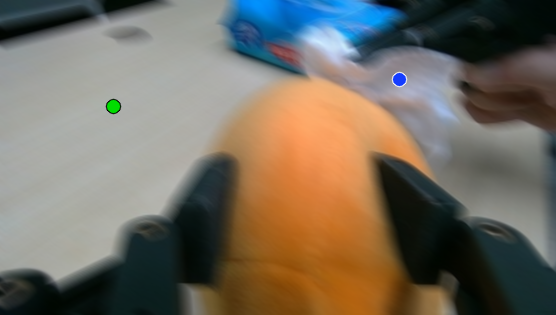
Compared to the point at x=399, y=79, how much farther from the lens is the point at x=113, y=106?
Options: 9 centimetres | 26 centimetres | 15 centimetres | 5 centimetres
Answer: 15 centimetres
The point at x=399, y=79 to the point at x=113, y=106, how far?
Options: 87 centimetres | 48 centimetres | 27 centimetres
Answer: 27 centimetres
